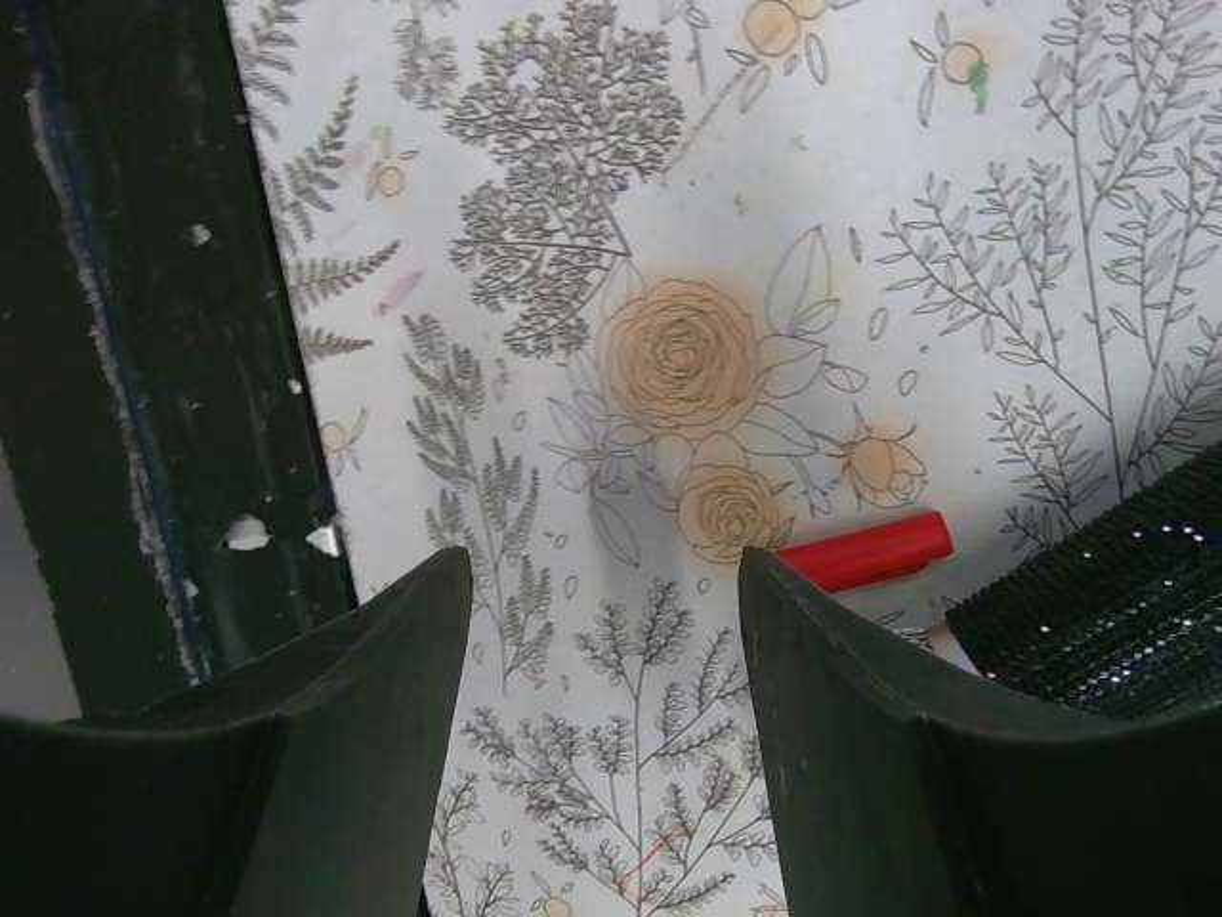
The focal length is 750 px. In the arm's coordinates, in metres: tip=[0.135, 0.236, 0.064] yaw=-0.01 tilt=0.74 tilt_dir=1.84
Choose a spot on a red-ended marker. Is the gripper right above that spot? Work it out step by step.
Red-ended marker: at (884, 553)
Spot straight below the gripper: (653, 509)
Gap right in the image ≈ 0.057 m
Gap up in the image ≈ -0.005 m
Image right, in the arm's axes = (cos(yaw), sin(yaw)) = (cos(-0.01), sin(-0.01)) = (1.000, -0.010)
Image up, in the arm's axes = (-sin(yaw), cos(yaw)) = (0.010, 1.000)
Move = gap right × image right + gap up × image up = 0.057 × (1.000, -0.010) + (-0.005) × (0.010, 1.000) = (0.057, -0.006) m
New position = tip + move = (0.135, 0.236) + (0.057, -0.006) = (0.192, 0.230) m
Length of the move = √(0.057² + (-0.006)²) = 0.057 m
Lined up (within 0.02 m)? 0.057 ≥ 0.02, so no
